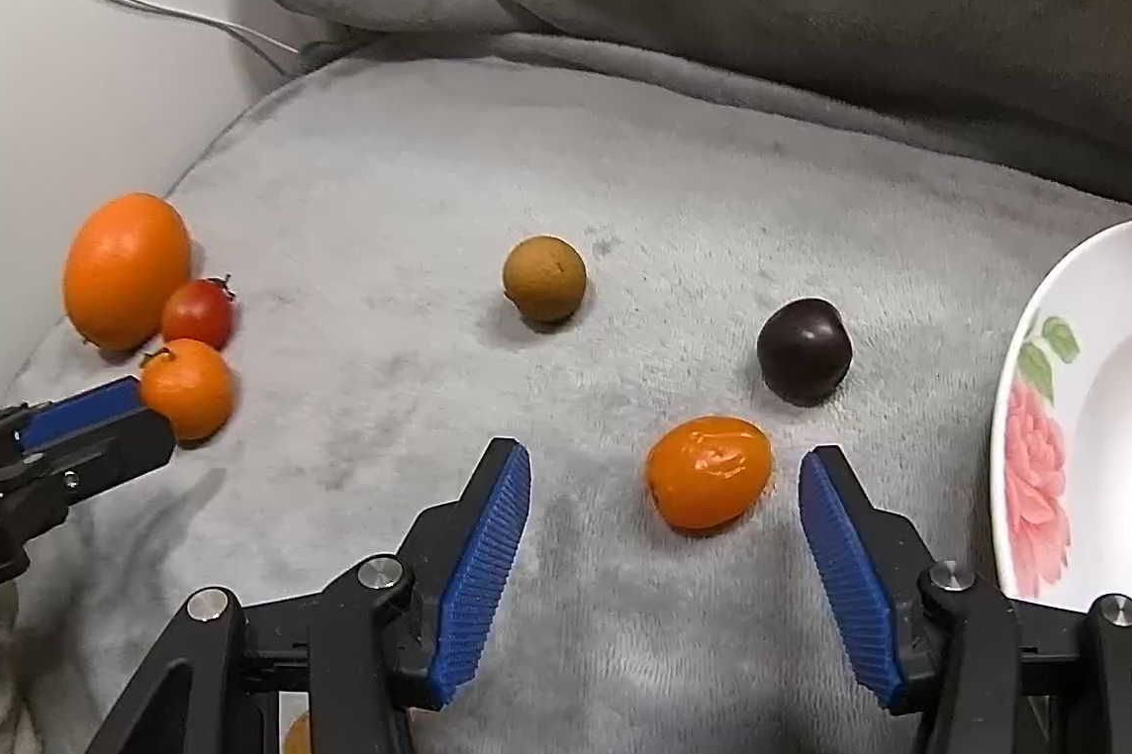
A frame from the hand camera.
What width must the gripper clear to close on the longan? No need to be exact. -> Approximately 24 millimeters.
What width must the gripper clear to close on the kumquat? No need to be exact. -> Approximately 29 millimeters.
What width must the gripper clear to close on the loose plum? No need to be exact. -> Approximately 24 millimeters.
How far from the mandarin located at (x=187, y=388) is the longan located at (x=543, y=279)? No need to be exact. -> Approximately 130 millimeters.
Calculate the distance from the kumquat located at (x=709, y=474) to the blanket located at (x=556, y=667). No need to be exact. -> Approximately 56 millimeters.
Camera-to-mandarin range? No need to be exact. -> Approximately 157 millimeters.
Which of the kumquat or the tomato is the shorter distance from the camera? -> The kumquat.
